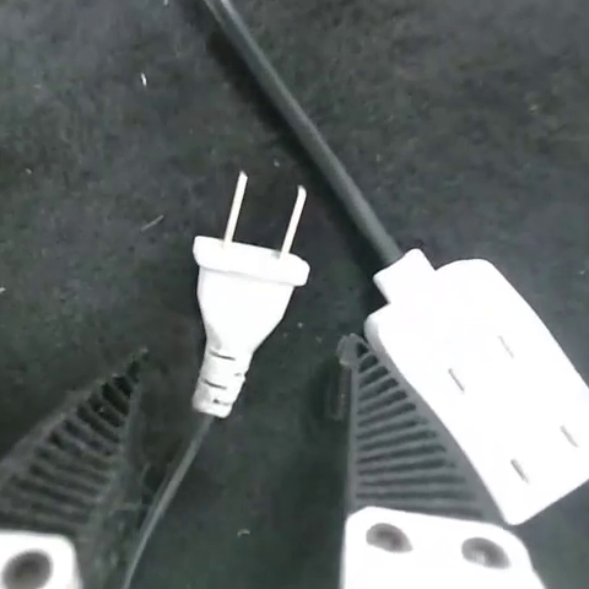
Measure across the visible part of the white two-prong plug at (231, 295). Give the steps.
Physical size ~ 2.0 cm
Edge pixels: (196, 295), (291, 295)
Apparent size = 291 - 196 = 95 px
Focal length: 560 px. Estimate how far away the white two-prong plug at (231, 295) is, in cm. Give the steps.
Depth = focal length * physical size / apparent size = 560 * 2.0 / 95 = 11.8 cm
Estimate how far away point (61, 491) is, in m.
0.086
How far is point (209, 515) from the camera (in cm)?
12.7
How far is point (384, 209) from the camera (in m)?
0.127
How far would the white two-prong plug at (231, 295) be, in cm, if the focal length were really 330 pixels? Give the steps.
Depth = focal length * physical size / apparent size = 330 * 2.0 / 95 = 6.9 cm
